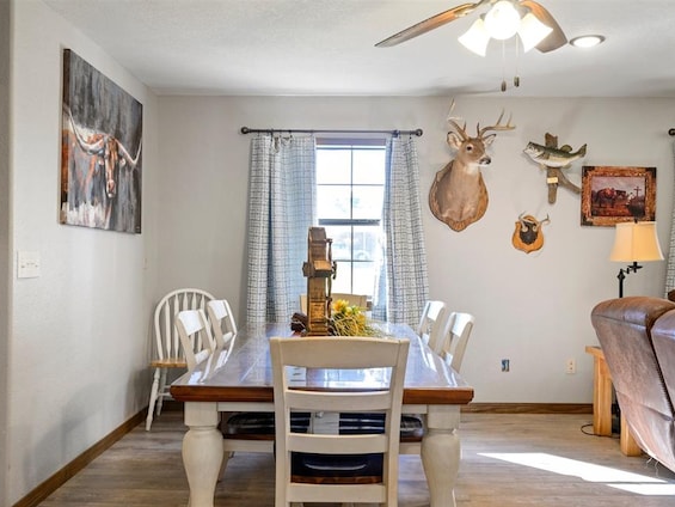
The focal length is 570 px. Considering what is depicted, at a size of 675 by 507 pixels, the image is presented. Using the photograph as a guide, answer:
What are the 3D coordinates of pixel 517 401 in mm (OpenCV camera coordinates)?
(1402, 1146, 4439)

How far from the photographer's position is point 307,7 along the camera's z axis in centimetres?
283

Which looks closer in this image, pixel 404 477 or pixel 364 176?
pixel 404 477

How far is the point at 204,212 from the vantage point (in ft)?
14.8

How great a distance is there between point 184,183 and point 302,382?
114 inches

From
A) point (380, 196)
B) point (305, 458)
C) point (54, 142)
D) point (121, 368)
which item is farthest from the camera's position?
point (380, 196)

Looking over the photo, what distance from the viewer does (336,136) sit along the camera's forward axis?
14.6 ft

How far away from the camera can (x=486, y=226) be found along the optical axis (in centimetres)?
445

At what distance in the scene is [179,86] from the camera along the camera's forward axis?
14.0 feet

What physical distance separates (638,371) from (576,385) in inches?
79.1

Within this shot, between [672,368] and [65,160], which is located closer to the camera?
[672,368]

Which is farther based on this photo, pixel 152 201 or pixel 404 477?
pixel 152 201

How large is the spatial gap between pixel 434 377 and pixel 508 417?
8.26ft

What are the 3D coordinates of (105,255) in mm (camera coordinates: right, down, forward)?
(-1429, 11, 3549)

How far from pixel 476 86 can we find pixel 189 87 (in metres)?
2.12

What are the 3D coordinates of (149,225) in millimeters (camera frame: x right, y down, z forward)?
(-1421, -213, 4358)

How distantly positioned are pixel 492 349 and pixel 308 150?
210cm

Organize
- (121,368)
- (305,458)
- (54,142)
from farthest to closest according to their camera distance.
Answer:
(121,368), (54,142), (305,458)

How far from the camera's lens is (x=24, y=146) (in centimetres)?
264

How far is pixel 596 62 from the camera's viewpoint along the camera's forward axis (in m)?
3.62

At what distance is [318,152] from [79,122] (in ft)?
6.16

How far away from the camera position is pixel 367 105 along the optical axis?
4.46 meters

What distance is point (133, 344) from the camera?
13.3 ft
